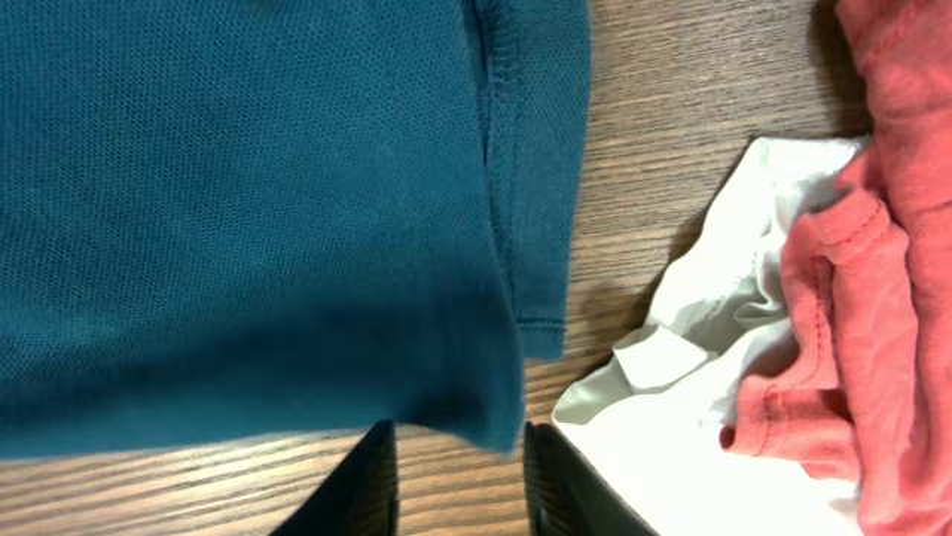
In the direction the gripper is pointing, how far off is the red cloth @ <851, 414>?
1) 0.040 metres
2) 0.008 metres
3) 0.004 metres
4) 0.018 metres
1

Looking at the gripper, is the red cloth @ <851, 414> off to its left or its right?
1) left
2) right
2

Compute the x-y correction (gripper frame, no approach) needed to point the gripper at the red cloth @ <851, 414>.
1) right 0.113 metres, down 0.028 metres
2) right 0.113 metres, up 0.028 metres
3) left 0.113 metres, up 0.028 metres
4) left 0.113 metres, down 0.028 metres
1

